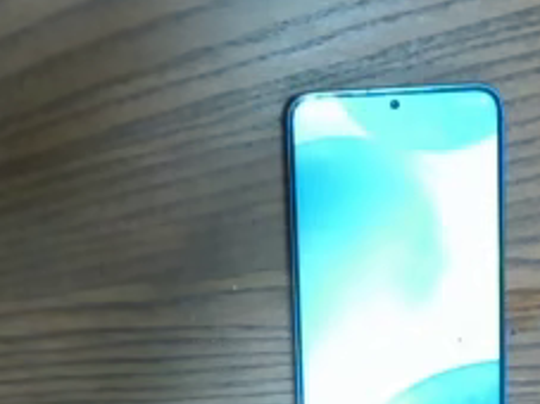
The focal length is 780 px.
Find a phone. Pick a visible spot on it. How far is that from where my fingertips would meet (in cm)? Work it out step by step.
Where the fingertips would meet: at (170, 396), depth ~ 9.5 cm
Phone: at (396, 148), depth ~ 27.2 cm
Ahead = object depth - fingertip depth = 27.2 - 9.5 = 17.7 cm
Right of the fingertips ~ 7.7 cm
Down from the fingertips ~ -2.5 cm
Total distance = sqrt(ahead**2 + right**2 + down**2) = sqrt(17.7**2 + 7.7**2 + (-2.5)**2) = 19.5 cm
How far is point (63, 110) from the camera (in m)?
0.283
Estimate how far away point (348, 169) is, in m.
0.274
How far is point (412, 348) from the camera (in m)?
0.280
